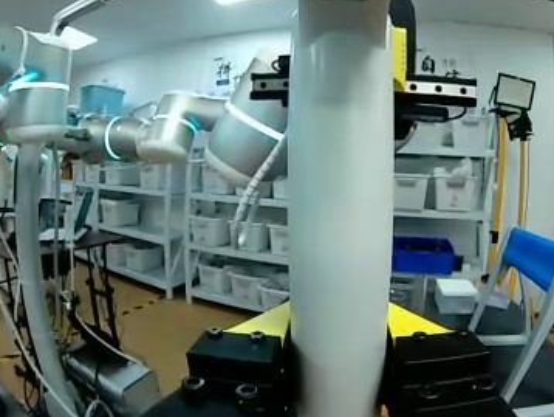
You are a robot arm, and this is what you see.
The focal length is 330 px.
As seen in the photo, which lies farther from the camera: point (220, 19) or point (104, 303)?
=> point (220, 19)
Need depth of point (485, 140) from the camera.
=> 179 cm
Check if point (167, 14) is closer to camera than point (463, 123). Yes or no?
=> no
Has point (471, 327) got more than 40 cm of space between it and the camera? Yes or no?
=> yes
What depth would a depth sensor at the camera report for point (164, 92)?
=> 345 cm
